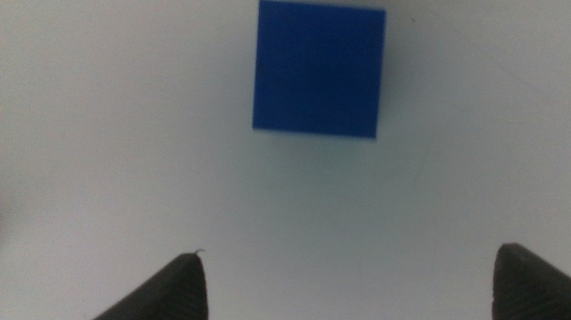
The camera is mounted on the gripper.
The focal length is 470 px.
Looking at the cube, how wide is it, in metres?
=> Approx. 0.048 m.
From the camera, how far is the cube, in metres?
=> Approx. 0.179 m.
